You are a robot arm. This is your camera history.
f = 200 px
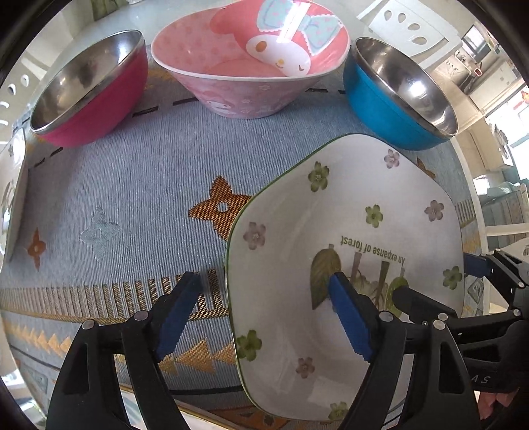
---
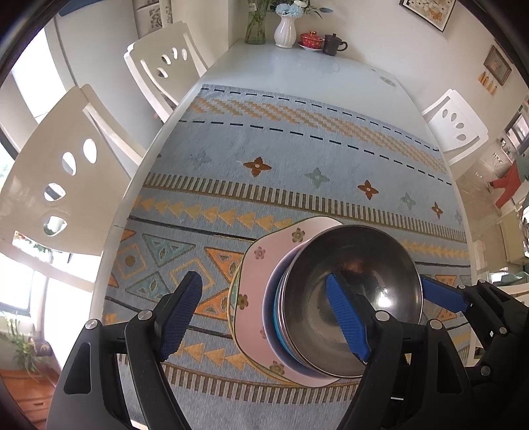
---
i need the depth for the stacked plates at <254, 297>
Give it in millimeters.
Approximately 190 millimetres.
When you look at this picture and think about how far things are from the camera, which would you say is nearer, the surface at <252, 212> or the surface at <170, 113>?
That would be the surface at <252, 212>.
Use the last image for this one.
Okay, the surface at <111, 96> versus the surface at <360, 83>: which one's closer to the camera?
The surface at <360, 83> is closer.
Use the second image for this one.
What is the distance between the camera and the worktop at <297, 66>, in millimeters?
About 515 millimetres from the camera.
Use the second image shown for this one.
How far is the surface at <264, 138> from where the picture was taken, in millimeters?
Maybe 343 millimetres.
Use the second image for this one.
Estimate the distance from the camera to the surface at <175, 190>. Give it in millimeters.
284 millimetres.
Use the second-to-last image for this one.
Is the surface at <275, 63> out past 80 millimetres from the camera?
Yes.
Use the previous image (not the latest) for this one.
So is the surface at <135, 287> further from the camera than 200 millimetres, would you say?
No.
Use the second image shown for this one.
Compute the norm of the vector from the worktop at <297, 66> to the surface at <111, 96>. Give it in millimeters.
Best guess: 815 millimetres.
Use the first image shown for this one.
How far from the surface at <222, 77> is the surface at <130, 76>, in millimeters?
Around 80 millimetres.
